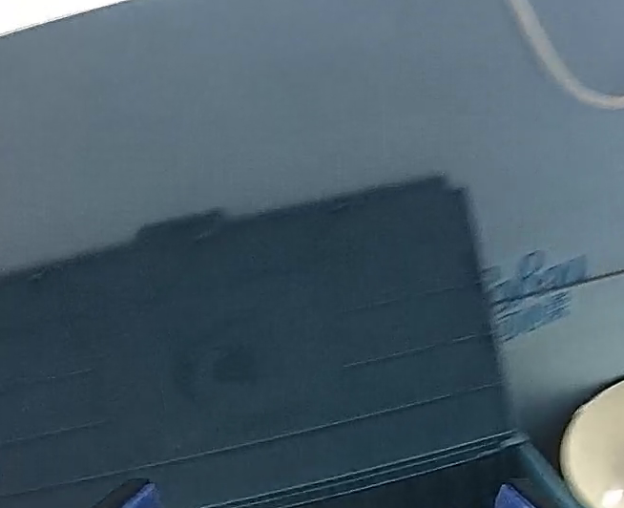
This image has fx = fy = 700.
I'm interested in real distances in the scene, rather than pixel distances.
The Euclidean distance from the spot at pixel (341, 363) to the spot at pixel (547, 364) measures 9.2 cm.
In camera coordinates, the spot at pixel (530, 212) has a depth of 26.8 cm.
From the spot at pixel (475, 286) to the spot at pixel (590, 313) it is 6.2 cm.
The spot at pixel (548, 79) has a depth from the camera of 25.9 cm.
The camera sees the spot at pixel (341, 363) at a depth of 25.0 cm.
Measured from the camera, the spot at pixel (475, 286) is 25.4 cm away.
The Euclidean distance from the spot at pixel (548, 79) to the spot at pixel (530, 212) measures 5.2 cm.
